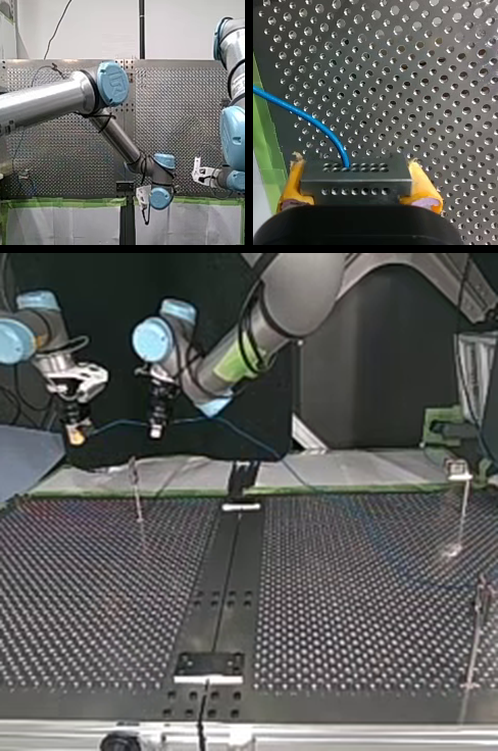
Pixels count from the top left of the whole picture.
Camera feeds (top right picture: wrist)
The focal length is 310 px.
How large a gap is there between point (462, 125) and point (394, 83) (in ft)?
0.304

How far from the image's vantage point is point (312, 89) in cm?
37.6

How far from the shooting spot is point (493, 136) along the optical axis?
1.187 ft

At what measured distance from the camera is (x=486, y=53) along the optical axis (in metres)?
0.332

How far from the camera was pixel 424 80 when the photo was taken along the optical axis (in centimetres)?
35.5

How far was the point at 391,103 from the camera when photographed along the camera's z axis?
37.2 cm

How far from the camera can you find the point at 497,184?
15.11 inches

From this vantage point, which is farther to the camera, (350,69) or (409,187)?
(350,69)

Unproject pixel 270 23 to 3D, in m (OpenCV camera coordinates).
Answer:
(-0.123, -0.115, 0.354)

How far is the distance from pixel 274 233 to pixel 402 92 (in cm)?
29.6

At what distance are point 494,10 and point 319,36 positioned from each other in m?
0.183

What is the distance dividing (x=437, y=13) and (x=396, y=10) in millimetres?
42

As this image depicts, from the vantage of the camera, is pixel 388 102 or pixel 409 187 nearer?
pixel 409 187

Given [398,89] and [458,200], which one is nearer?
[398,89]

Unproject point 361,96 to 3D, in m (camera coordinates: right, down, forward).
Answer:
(-0.017, -0.031, 0.370)

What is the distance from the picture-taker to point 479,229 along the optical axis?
0.412 m

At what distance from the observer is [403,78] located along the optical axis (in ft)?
1.159

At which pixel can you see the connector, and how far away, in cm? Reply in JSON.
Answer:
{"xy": [357, 172], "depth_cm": 11.4}
